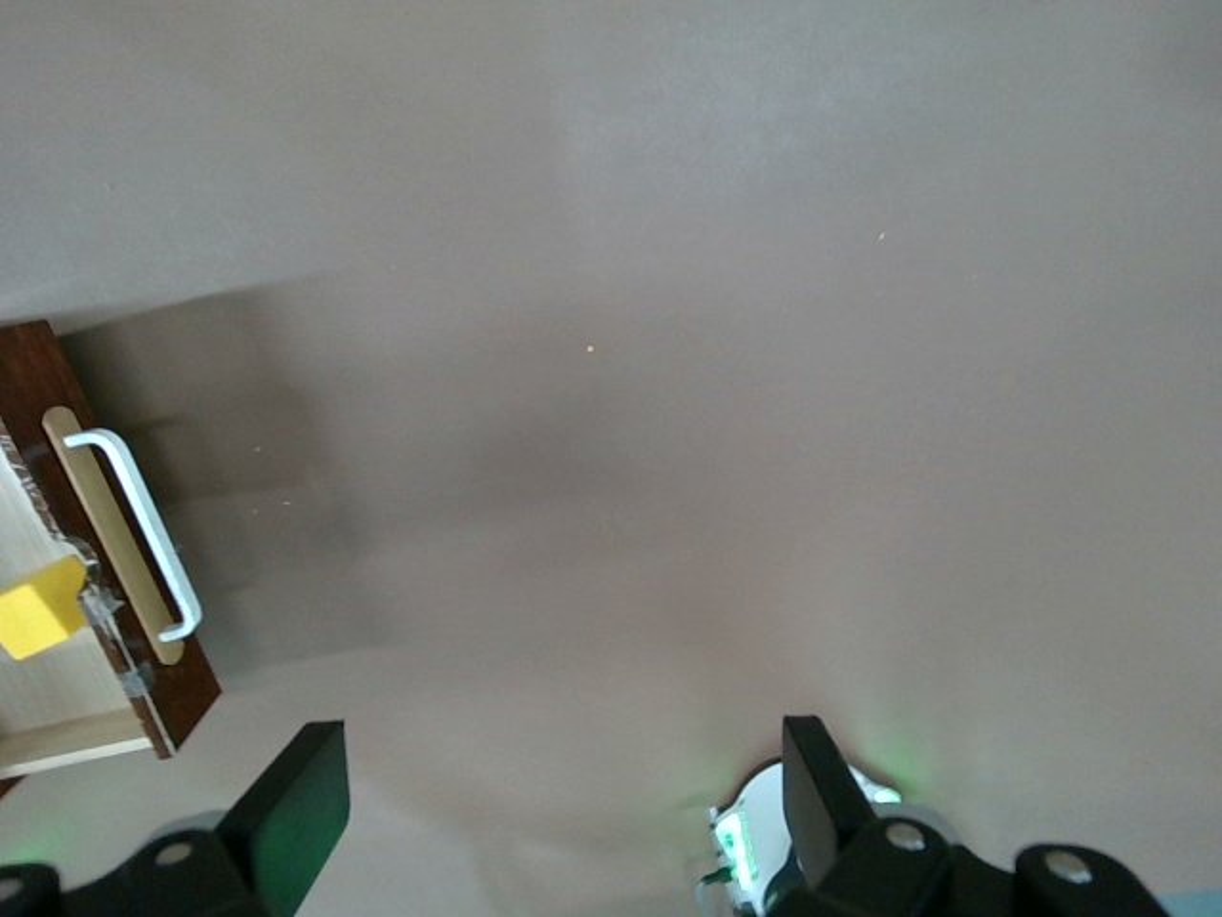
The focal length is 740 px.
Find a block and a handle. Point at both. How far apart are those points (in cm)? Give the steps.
Block: pixel (39, 616), depth ≈ 52.6 cm
Handle: pixel (157, 533), depth ≈ 53.2 cm
Gap across the image ≈ 10.1 cm
Depth gap = 53.2 − 52.6 = 0.6 cm
Distance = √(gap across the image² + depth gap²) = √(10.1² + 0.6²) = 10.1 cm
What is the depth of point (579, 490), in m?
0.663
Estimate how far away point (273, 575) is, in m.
0.706
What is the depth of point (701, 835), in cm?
79.4
